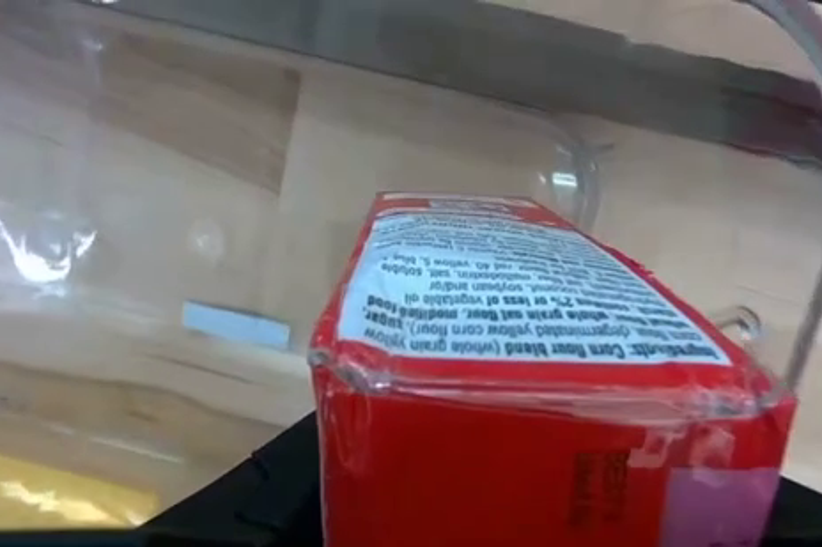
> Determine whether the red carton at pixel <539, 462> is within 0.03 m of the end-effector fingertips. (Y/N)
N.
